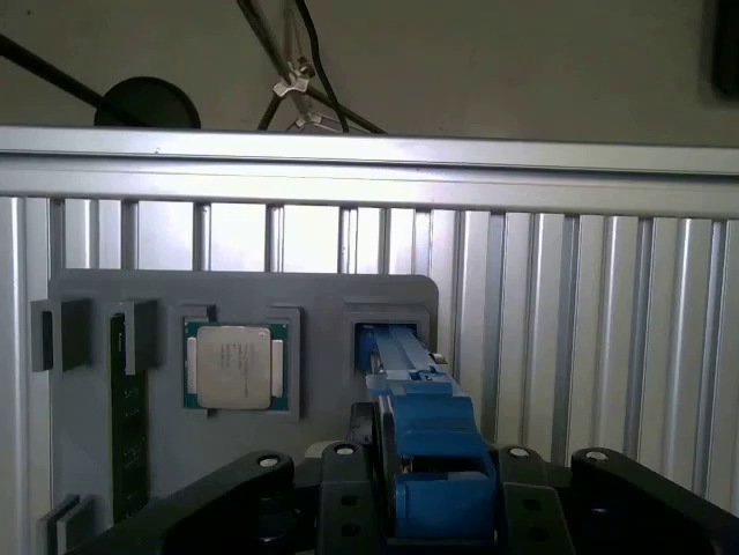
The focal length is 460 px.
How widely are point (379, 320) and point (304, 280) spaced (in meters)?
0.047

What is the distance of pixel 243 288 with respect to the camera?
0.778 ft

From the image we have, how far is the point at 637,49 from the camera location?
104.1 cm

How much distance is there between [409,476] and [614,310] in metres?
0.199

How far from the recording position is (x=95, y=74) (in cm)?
106.6

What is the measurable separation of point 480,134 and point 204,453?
0.973 m

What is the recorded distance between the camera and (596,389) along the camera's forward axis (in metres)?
0.251

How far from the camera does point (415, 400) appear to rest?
4.61 inches

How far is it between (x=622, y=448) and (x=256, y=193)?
9.58 inches

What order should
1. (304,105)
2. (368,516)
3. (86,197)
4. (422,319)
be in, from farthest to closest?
(304,105) → (86,197) → (422,319) → (368,516)

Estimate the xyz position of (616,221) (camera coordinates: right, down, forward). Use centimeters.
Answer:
(13.4, -3.4, 24.7)

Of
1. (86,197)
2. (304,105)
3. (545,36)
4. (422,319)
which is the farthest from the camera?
(545,36)

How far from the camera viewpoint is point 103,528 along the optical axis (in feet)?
0.789

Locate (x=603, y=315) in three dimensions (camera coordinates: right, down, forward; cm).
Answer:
(12.8, 1.7, 24.9)

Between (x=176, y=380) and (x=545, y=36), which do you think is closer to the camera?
(x=176, y=380)

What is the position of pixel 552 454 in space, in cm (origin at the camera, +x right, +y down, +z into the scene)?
(10.2, 9.4, 25.1)

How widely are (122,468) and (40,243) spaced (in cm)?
12.8

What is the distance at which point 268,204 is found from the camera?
0.245 m

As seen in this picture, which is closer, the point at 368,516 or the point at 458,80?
the point at 368,516

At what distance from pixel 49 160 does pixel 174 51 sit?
0.983 metres

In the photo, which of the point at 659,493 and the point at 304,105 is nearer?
the point at 659,493

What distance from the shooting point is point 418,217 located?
0.247m

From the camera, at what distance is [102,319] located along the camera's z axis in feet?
0.775
